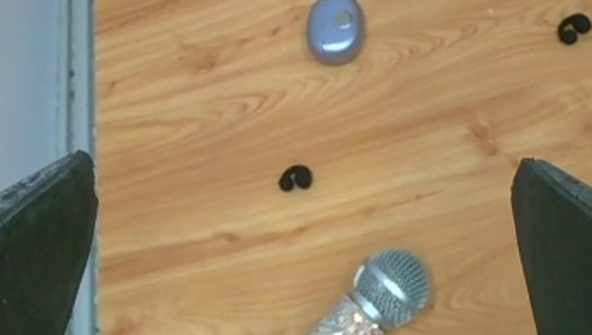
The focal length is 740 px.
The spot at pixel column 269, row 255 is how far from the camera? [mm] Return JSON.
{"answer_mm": 572}
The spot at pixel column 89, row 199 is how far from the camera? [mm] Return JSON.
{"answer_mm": 148}
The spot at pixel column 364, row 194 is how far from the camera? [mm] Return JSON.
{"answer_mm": 570}
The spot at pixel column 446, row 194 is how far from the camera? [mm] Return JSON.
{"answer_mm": 552}
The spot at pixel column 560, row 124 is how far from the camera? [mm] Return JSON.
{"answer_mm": 550}
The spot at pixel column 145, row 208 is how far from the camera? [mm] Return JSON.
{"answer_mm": 617}
